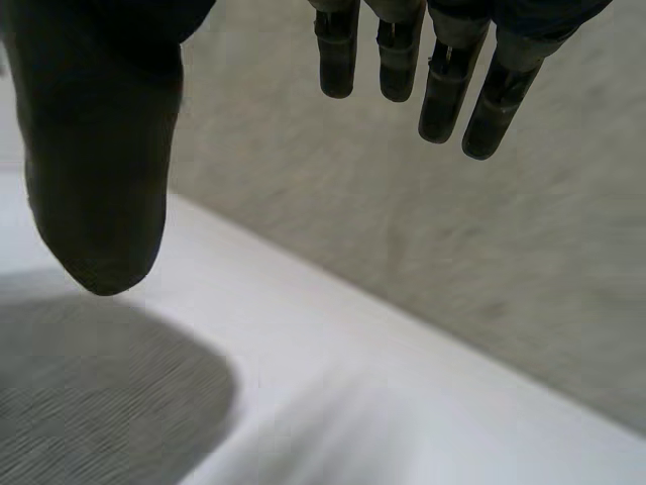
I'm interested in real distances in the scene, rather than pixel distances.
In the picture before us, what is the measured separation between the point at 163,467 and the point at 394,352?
311mm

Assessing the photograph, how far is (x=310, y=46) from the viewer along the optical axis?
693 millimetres

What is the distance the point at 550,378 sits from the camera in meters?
0.576

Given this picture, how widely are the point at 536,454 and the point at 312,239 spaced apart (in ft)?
1.526

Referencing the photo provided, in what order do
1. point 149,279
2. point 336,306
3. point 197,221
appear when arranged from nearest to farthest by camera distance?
point 149,279, point 336,306, point 197,221

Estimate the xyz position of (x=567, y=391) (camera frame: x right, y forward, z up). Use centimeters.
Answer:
(35.7, 56.5, -21.9)

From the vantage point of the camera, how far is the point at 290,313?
0.491m

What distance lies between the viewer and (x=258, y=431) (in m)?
0.297

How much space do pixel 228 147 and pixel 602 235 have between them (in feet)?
2.136

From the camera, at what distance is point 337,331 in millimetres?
489

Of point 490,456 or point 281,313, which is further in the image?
point 281,313

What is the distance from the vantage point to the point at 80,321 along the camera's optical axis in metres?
0.340

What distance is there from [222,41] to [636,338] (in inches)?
33.20

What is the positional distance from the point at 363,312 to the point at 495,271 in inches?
8.28

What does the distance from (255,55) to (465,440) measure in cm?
70.3

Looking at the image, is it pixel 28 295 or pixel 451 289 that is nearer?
pixel 28 295

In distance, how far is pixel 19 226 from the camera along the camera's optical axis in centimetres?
46.5

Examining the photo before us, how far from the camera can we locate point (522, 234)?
0.574 metres

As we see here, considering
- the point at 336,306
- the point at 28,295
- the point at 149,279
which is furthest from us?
the point at 336,306

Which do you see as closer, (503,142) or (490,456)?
(490,456)

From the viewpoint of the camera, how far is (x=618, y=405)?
54.4cm

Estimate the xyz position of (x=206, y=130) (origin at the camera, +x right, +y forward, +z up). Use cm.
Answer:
(-23.4, 82.3, 22.4)

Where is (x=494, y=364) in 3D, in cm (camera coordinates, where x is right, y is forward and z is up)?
(24.8, 56.1, -17.7)
